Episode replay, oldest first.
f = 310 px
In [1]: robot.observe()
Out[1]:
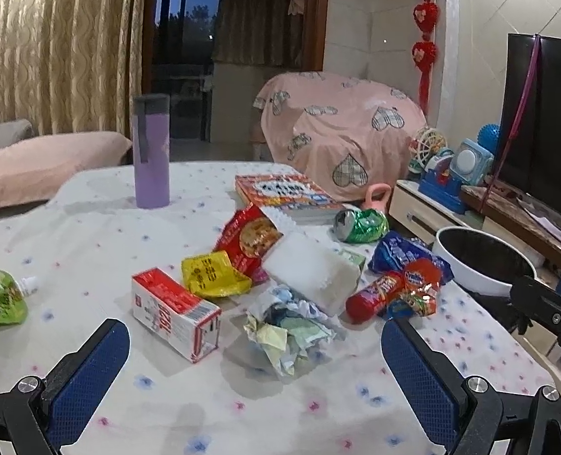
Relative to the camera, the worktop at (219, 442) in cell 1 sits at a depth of 17 cm.
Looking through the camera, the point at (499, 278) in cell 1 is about 47 cm away.
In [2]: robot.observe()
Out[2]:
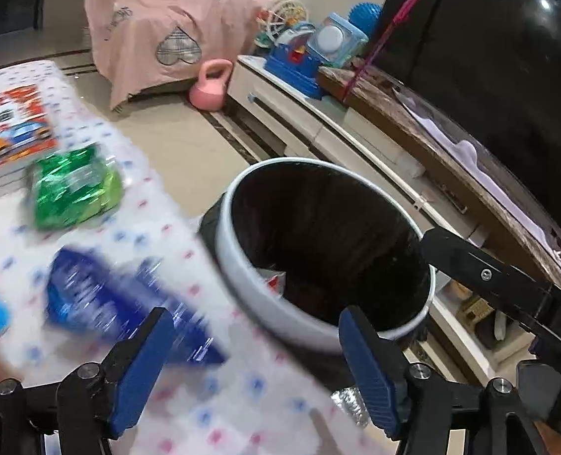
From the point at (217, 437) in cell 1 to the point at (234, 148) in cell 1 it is 346 cm.
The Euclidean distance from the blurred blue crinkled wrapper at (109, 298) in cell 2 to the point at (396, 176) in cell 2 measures 86 cm.
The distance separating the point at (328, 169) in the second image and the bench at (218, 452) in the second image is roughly 28 cm.
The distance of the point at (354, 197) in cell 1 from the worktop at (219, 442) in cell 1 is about 162 cm.
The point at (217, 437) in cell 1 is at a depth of 17 cm.
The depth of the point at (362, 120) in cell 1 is 168 cm.
